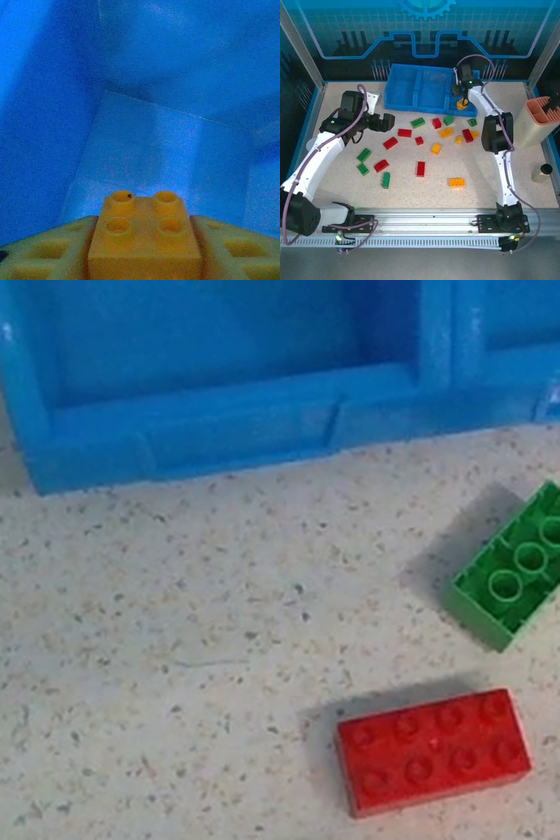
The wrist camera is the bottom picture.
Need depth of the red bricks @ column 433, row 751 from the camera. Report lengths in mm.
313 mm

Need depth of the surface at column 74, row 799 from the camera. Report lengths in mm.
323 mm

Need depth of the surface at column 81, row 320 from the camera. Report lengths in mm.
412 mm

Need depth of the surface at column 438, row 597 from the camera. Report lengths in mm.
360 mm

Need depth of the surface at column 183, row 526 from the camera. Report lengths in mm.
371 mm

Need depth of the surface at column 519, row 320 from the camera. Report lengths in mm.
419 mm

